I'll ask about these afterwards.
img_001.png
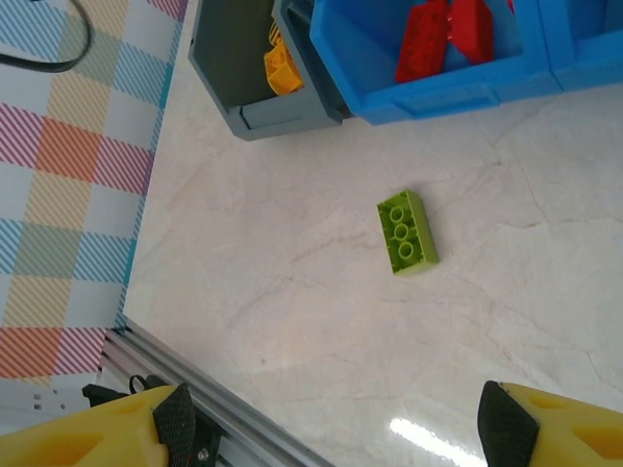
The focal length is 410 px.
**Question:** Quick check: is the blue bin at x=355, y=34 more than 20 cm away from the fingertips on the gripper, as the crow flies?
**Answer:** yes

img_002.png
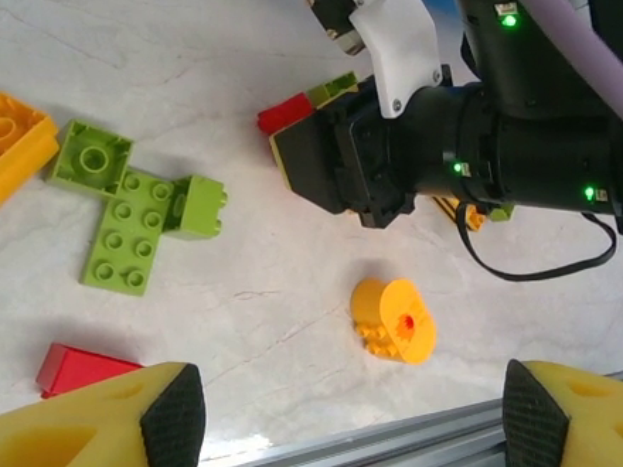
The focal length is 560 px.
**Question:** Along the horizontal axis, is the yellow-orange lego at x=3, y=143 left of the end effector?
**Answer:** yes

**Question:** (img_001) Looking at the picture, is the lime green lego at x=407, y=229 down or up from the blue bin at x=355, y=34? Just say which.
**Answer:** down

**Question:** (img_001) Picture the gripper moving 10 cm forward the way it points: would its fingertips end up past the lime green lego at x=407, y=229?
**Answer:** no

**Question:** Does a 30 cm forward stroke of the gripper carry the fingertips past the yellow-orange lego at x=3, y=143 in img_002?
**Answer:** yes

